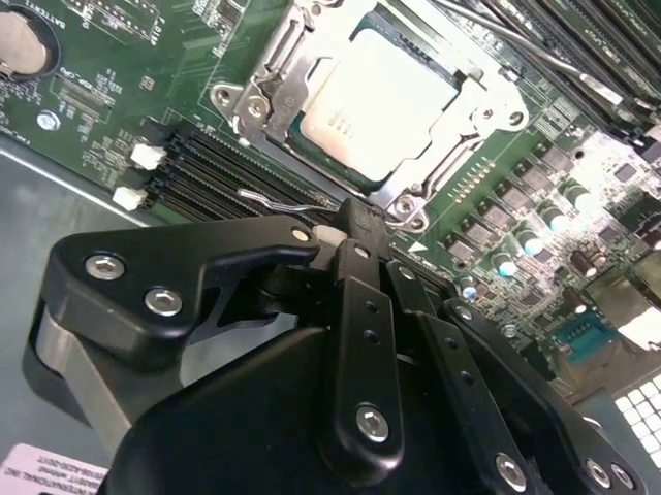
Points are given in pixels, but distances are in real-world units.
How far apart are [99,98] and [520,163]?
0.546ft

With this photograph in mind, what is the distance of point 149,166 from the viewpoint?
150 millimetres

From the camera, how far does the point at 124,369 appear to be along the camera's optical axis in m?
0.068

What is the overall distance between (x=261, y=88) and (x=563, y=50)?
0.350 feet

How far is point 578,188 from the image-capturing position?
167mm

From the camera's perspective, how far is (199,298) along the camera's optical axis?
0.076m

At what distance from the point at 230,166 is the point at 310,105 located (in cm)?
4.2

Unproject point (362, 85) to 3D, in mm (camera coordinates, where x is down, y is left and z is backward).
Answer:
(-56, -11, -141)

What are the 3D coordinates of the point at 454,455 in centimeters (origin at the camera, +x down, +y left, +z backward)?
(3.6, -2.1, -6.9)

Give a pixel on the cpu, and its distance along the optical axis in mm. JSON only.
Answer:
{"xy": [378, 95], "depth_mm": 143}

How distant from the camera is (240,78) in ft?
0.489

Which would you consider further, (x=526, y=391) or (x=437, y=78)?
(x=437, y=78)

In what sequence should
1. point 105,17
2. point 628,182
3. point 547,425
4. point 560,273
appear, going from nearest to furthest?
point 547,425, point 105,17, point 628,182, point 560,273

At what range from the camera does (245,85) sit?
0.149 metres

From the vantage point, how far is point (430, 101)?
0.477 ft

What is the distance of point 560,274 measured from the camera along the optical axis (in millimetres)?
193

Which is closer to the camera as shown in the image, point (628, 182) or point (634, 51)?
point (634, 51)

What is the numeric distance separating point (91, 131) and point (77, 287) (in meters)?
0.121
